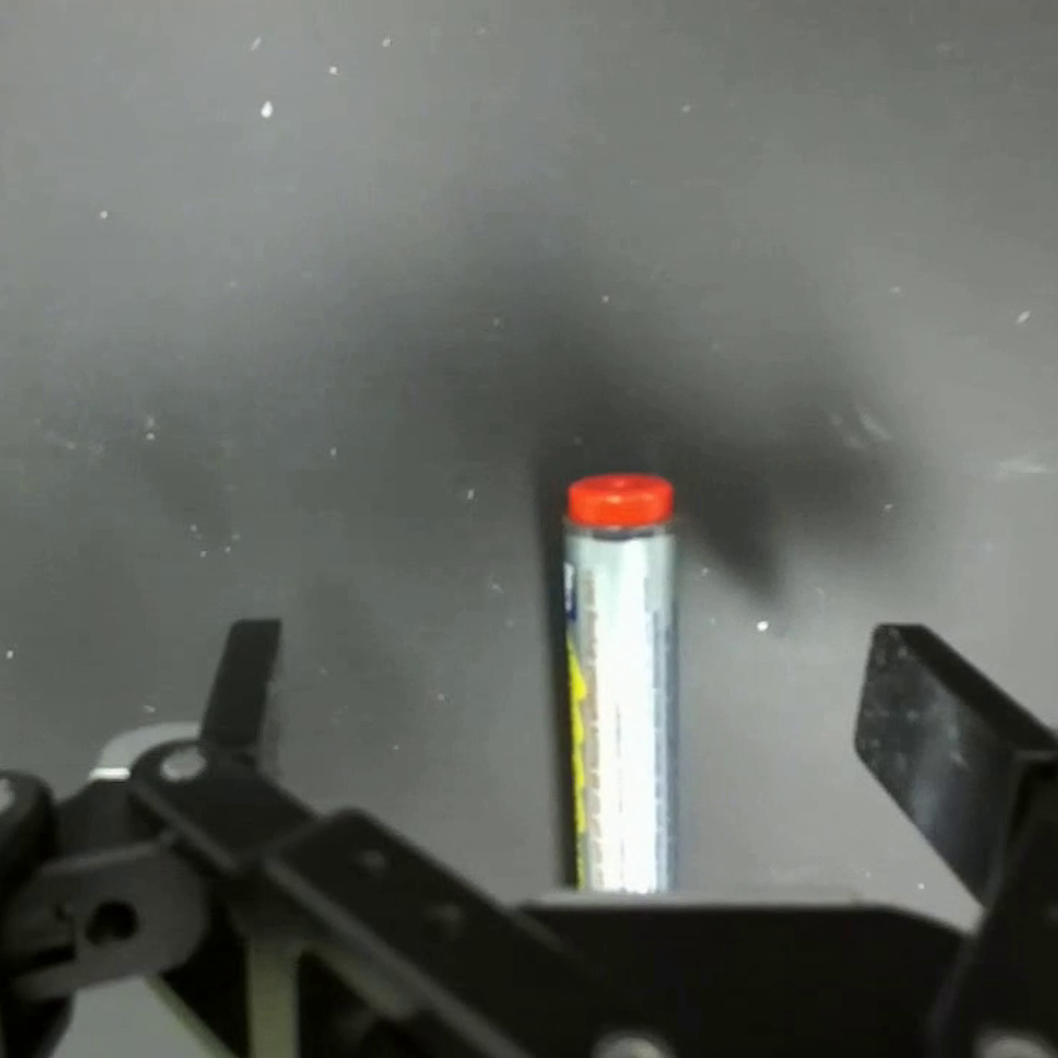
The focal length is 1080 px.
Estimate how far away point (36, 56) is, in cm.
18.2
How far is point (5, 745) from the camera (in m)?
0.216
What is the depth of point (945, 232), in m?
0.176
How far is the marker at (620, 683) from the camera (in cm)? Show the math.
Real size ≈ 1.8 cm
Opposite edges: (570, 684), (676, 683)
Size in pixels = sqrt((676 - 570)^2 + (684 - 683)^2) = 106 px
Distance from the camera = focal length * real size / size in pixels = 1080 * 1.8 / 106 = 18.3 cm
